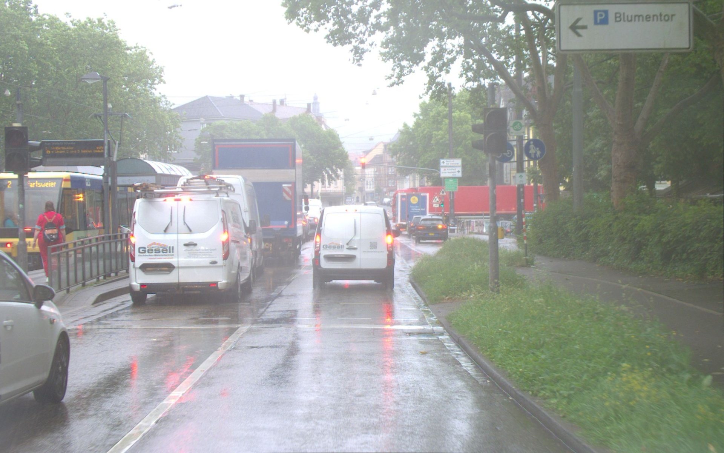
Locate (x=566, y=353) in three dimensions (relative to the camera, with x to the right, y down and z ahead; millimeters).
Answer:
(1909, 1202, 11934)

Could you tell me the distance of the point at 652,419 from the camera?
8.52m

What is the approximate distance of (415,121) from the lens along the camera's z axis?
17741 mm

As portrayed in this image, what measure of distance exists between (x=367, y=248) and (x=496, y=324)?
400 inches

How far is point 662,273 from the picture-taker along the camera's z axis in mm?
27785

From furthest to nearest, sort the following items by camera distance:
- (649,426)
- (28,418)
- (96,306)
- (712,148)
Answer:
(96,306), (712,148), (28,418), (649,426)

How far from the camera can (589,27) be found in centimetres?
1737

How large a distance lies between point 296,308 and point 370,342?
41.3 feet

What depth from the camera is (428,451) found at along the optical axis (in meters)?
9.11

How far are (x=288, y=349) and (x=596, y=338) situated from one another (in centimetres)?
2732

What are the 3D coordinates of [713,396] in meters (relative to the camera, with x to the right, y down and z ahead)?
(2.63, 1.29, 9.60)

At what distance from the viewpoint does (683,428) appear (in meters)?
7.80

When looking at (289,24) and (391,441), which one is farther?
(289,24)

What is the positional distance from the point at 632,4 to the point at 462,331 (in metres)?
4.97

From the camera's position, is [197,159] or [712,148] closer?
[712,148]

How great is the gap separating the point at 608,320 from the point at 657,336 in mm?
2943

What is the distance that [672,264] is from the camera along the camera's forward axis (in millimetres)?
27547

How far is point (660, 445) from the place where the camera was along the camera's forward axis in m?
7.88

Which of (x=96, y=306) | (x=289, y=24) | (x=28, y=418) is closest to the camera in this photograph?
(x=28, y=418)

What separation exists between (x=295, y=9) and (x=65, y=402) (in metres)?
31.2

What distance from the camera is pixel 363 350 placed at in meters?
26.8

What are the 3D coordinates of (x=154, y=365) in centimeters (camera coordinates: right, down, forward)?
(-359, 250, 2268)
